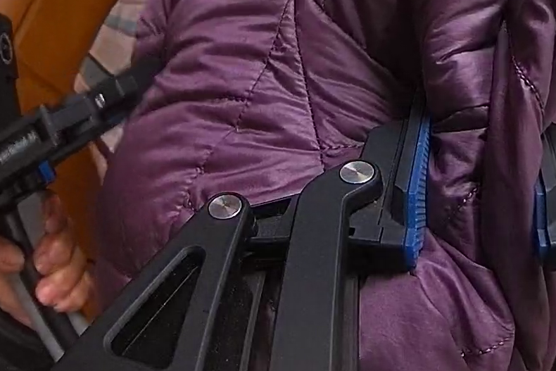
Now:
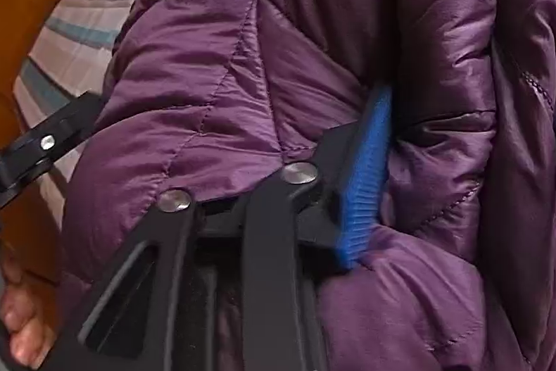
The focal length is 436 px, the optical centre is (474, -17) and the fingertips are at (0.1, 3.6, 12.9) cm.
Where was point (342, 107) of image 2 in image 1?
[380, 105]
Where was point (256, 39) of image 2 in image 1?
[294, 33]
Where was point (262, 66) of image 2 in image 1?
[300, 62]
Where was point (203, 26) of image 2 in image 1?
[239, 18]
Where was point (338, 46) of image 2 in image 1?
[376, 43]
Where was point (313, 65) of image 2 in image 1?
[351, 62]
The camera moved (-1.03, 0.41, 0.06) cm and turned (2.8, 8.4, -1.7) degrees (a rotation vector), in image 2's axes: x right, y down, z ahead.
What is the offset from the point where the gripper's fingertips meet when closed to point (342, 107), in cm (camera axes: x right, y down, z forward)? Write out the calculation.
Same point in image 1: (380, 105)
Lens distortion: too large to triangulate
Estimated depth ≈ 11.9 cm
Right of the camera ≈ -3.9 cm
Down from the camera ≈ 3.6 cm
From the fingertips = (right, down, depth) - fingertips = (-3.9, 3.6, 11.9) - (0.1, 3.6, 12.9) = (-4.0, 0.0, -1.0) cm
Between the fingers? maybe
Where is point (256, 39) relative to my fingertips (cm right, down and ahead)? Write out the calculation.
Same point in image 1: (294, 33)
Lens distortion: too large to triangulate
Estimated depth ≈ 12.2 cm
Right of the camera ≈ -6.8 cm
Down from the camera ≈ 1.7 cm
From the fingertips = (right, down, depth) - fingertips = (-6.8, 1.7, 12.2) - (0.1, 3.6, 12.9) = (-6.9, -1.9, -0.7) cm
Between the fingers? no
